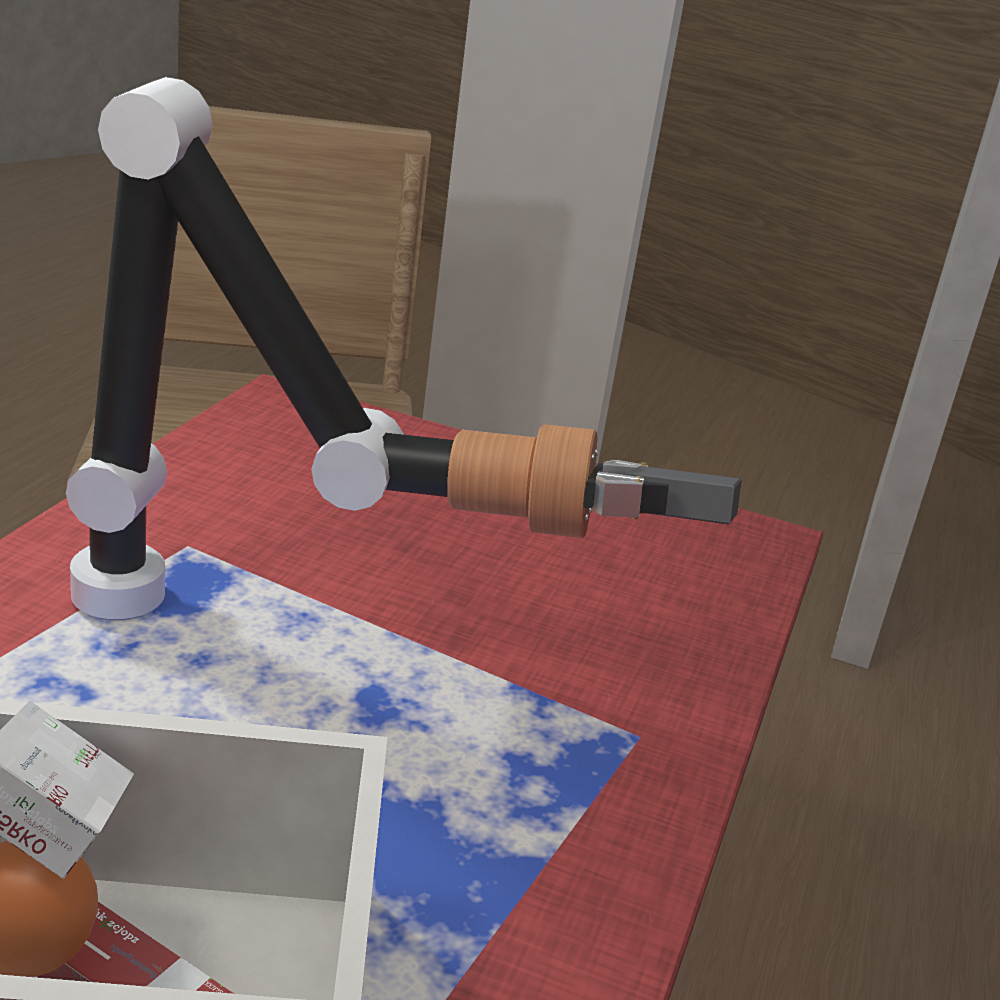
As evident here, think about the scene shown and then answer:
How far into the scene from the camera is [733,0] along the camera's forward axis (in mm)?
3314

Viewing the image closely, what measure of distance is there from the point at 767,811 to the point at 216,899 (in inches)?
52.46

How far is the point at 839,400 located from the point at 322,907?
2.884 m

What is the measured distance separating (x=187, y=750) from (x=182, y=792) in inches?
1.21

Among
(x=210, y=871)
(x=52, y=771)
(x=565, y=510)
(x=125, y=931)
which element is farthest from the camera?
(x=565, y=510)

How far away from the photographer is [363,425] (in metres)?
0.933

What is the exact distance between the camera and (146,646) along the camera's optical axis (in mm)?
994

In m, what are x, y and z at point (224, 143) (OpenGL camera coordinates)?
(-0.379, 0.491, -1.810)

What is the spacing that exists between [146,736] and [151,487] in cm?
30.6

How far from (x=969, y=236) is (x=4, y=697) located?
1593mm

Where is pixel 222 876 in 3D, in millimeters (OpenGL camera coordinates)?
(-164, -223, -780)

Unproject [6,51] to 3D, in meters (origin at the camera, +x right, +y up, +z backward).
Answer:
(-1.584, 1.439, -4.221)

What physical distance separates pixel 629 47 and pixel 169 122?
1.572 metres

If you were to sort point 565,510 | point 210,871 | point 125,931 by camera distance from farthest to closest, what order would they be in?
point 565,510, point 210,871, point 125,931

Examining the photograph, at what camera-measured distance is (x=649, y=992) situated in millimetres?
764

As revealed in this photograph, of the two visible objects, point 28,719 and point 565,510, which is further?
point 565,510

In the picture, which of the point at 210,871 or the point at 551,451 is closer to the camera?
the point at 210,871

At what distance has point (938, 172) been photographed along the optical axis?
10.199 feet

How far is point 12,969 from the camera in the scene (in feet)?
2.103

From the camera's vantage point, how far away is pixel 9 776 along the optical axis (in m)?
0.627

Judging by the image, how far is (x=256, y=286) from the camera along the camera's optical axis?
887 mm

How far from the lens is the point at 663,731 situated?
0.986 metres

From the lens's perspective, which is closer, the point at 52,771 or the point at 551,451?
the point at 52,771
